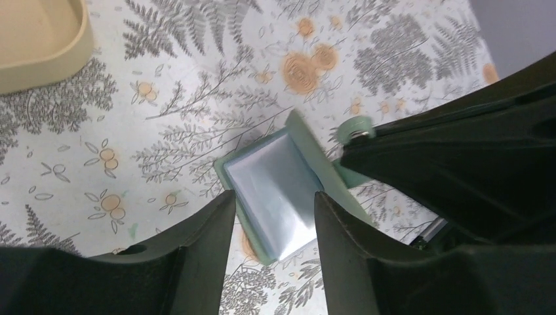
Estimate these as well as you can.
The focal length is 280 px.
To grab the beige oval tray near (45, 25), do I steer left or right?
Left
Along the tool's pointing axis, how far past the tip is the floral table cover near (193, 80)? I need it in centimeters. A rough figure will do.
Around 13 cm
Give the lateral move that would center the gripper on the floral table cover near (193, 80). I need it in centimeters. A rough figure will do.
7 cm left
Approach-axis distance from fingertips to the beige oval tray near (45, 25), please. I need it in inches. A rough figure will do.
Around 5 in
